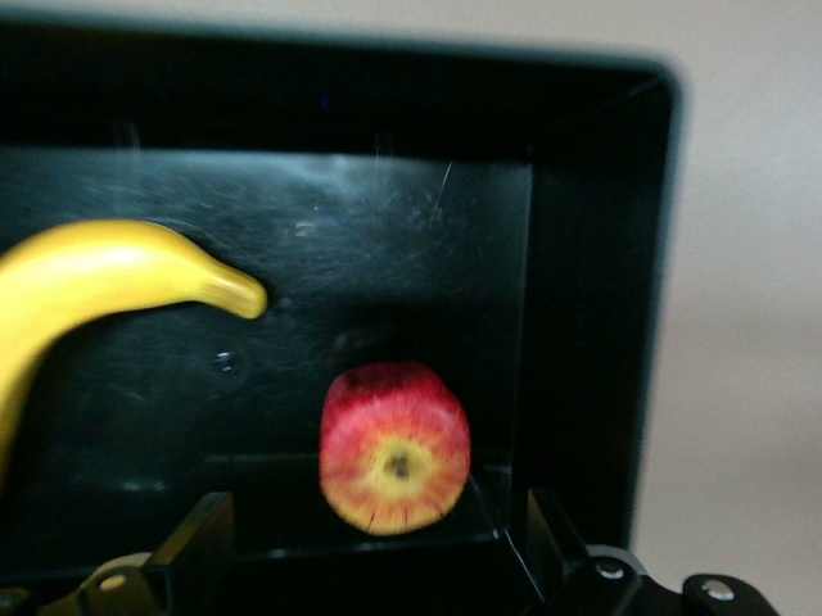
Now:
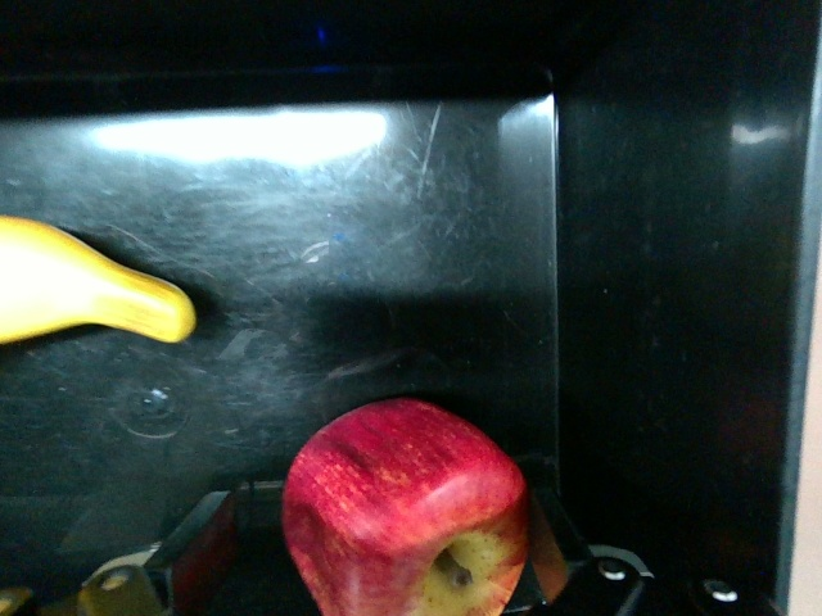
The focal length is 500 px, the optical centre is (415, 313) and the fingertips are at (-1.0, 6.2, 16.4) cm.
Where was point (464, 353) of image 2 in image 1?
[453, 343]
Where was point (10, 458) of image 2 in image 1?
[117, 394]
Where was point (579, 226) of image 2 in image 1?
[541, 259]
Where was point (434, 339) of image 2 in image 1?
[431, 330]
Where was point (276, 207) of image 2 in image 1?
[327, 227]
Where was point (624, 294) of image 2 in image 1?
[565, 310]
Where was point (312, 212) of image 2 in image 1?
[352, 232]
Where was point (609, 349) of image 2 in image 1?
[554, 347]
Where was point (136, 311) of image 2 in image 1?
[229, 294]
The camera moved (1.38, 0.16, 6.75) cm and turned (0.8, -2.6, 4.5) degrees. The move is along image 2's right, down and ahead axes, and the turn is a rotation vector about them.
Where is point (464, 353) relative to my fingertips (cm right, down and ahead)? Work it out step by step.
Match in image 1: (453, 343)
Lens distortion: small, but the point shifts too little to triangulate reliably
Estimated depth ≈ 18.9 cm
Right of the camera = (x - centre x) * depth / focal length = (464 - 415) * 18.9 / 500 = 1.9 cm
Down from the camera = (y - centre y) * depth / focal length = (353 - 313) * 18.9 / 500 = 1.5 cm
Offset = (right, down, depth) - fingertips = (1.9, 1.5, 18.9) - (-1.0, 6.2, 16.4) = (2.9, -4.7, 2.5) cm
Is that point where the fingertips would close? no
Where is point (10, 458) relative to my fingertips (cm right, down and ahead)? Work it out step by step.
Match in image 1: (117, 394)
Lens distortion: small
Without the rotation = (117, 394) rotated by (-0.8, 2.6, -4.5) degrees = (154, 421)
Shift in x = 154 - 10 = 144 px
Pixels from centre = 154 - 415 = -261 px
Depth = (focal length * move right - pixels from centre * move ahead) / shift = (500 * 1.38 - (-261) * 6.75) / 144 = (690 - (-1761.75)) / 144 = 2451.75 / 144 = 17.0 cm
Right of the camera = (x - centre x) * depth / focal length = (10 - 415) * 17.0 / 500 = -13.8 cm
Down from the camera = (y - centre y) * depth / focal length = (458 - 313) * 17.0 / 500 = 4.9 cm
Offset = (right, down, depth) - fingertips = (-13.8, 4.9, 17.0) - (-1.0, 6.2, 16.4) = (-12.8, -1.3, 0.6) cm
Is that point where the fingertips would close? no
